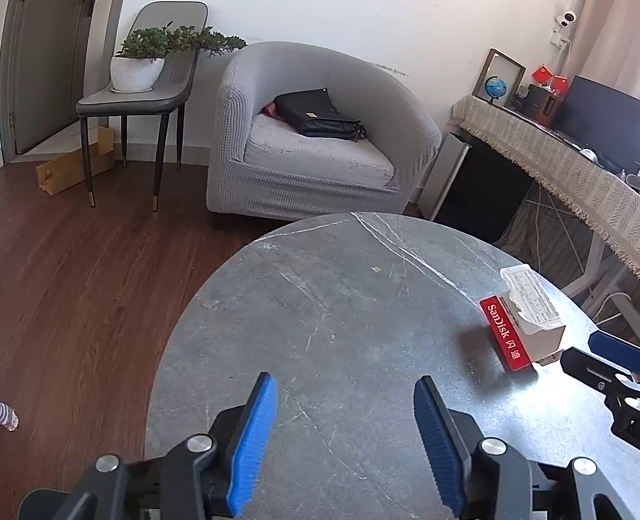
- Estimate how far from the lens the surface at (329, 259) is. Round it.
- 0.27 m
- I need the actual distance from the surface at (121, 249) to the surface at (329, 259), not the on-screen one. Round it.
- 0.96 m
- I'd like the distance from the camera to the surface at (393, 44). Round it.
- 1.27 m
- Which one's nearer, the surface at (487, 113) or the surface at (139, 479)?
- the surface at (139, 479)
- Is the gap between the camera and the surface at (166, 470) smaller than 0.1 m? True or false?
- true
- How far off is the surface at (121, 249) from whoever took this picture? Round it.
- 0.96 m
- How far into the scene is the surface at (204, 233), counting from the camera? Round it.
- 1.12 m
